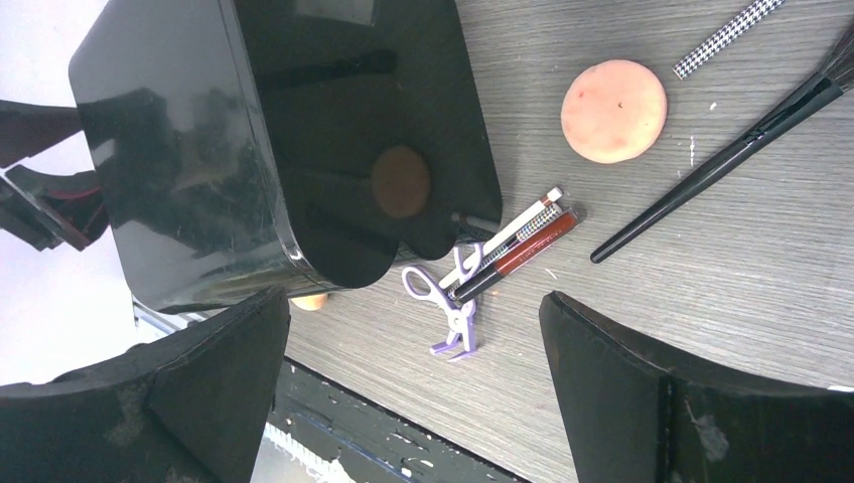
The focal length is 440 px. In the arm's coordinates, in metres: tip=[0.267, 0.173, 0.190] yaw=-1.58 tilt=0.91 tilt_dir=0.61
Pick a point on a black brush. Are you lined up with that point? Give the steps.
Black brush: at (828, 85)
Going straight down, the gripper lands at: (576, 237)
Offset right in the picture ~ 0.114 m
Offset up in the picture ~ 0.084 m
Picture right, in the arm's axes = (cos(yaw), sin(yaw)) = (cos(-1.58), sin(-1.58)) = (-0.009, -1.000)
Picture up, in the arm's axes = (-sin(yaw), cos(yaw)) = (1.000, -0.009)
Move = offset right * picture right + offset up * picture up = 0.114 * (-0.009, -1.000) + 0.084 * (1.000, -0.009) = (0.083, -0.115) m
Target = tip + move = (0.267, 0.173) + (0.083, -0.115) = (0.350, 0.058) m
Distance to move = sqrt(0.083**2 + (-0.115)**2) = 0.142 m
Lined up (within 0.02 m)? 0.142 >= 0.02, so no
